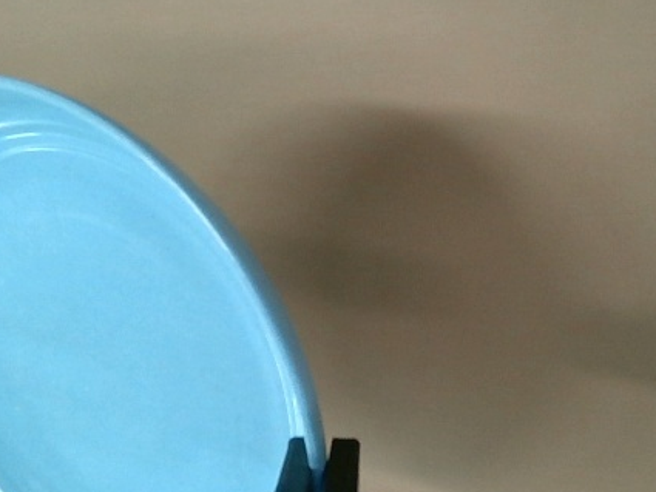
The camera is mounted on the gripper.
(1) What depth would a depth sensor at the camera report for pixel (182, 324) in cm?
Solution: 16.9 centimeters
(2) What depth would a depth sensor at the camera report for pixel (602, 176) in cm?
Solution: 23.4 centimeters
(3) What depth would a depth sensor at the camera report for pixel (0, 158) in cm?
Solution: 17.5 centimeters
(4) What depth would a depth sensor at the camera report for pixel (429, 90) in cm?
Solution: 25.4 centimeters
